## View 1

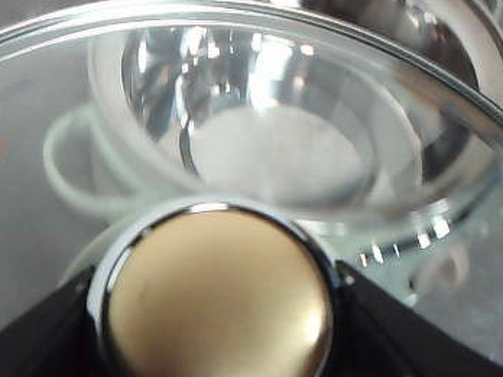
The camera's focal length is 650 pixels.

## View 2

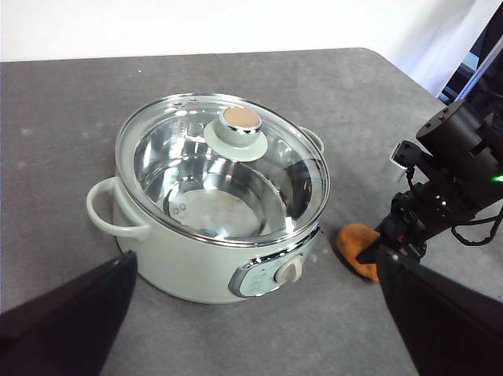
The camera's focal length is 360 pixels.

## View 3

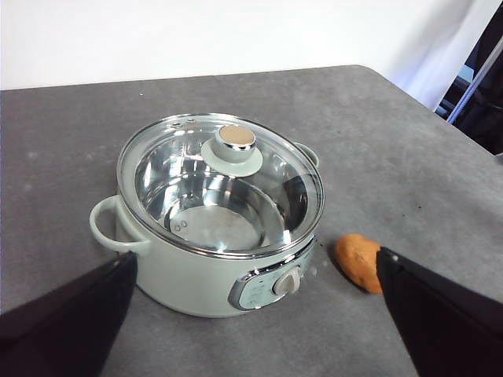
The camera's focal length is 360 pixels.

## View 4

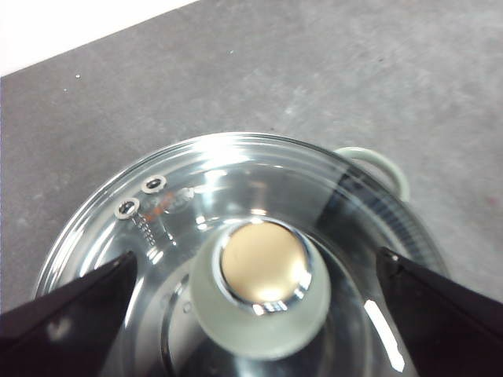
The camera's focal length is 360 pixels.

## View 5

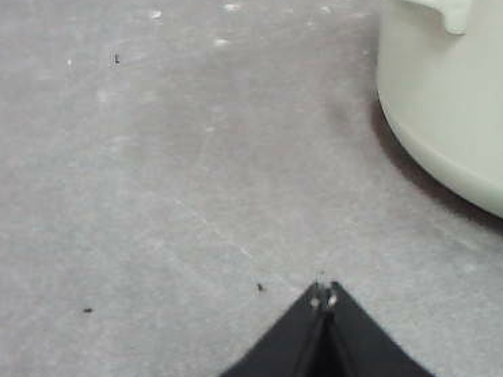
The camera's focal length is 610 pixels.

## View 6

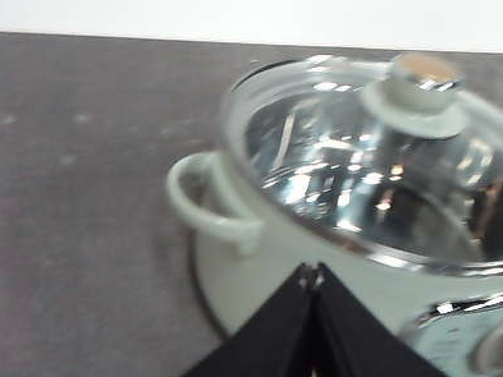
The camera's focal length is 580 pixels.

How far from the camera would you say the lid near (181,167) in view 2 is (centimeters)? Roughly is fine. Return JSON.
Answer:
{"answer_cm": 48}
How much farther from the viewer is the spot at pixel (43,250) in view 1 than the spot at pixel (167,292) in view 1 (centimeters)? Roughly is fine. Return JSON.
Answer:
{"answer_cm": 8}
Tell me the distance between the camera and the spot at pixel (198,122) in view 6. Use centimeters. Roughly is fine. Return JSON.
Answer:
{"answer_cm": 63}
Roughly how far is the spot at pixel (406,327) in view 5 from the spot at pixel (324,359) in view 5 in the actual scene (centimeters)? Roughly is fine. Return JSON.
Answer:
{"answer_cm": 15}
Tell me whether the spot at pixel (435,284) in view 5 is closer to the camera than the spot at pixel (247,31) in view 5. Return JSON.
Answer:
{"answer": true}
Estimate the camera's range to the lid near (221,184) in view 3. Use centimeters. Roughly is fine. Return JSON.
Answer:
{"answer_cm": 53}
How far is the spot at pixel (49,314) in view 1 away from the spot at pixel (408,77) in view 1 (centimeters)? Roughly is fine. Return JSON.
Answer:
{"answer_cm": 13}
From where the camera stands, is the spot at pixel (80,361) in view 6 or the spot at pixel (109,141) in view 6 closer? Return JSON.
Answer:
{"answer": "spot at pixel (80,361) in view 6"}
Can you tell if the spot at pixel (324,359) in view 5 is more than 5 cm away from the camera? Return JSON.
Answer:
{"answer": true}
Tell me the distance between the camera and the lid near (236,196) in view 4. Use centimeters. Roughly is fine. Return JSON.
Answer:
{"answer_cm": 29}
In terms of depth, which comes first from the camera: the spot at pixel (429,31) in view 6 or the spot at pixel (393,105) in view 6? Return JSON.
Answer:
{"answer": "spot at pixel (393,105) in view 6"}
